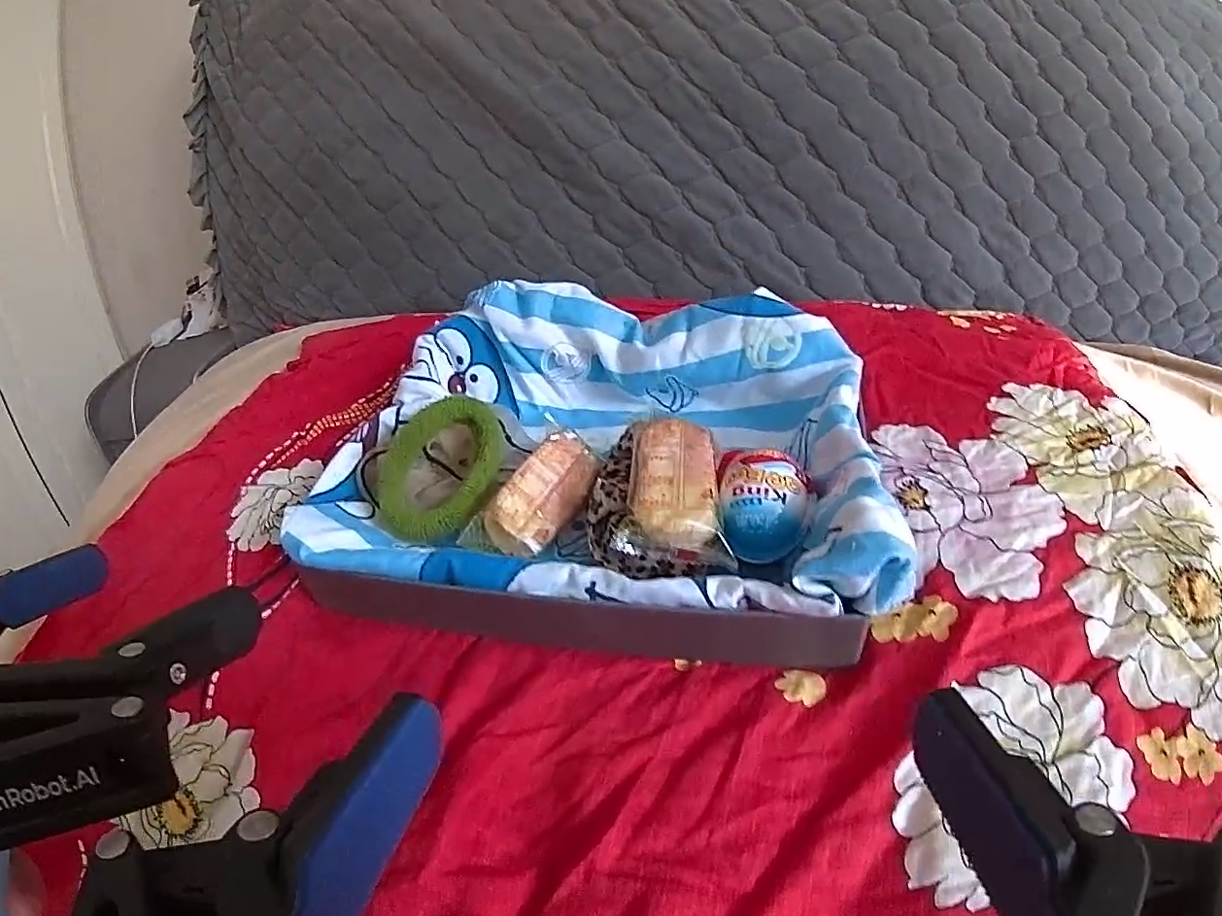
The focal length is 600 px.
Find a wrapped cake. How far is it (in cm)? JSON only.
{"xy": [539, 493], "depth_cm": 30.7}
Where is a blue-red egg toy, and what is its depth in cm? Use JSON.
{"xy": [764, 503], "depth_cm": 27.8}
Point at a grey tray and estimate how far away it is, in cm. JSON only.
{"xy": [590, 614], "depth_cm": 25.5}
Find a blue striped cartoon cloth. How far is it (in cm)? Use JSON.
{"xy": [647, 362], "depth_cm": 39.1}
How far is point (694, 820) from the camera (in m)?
0.206
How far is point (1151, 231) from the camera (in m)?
0.490
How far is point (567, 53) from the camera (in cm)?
48.6
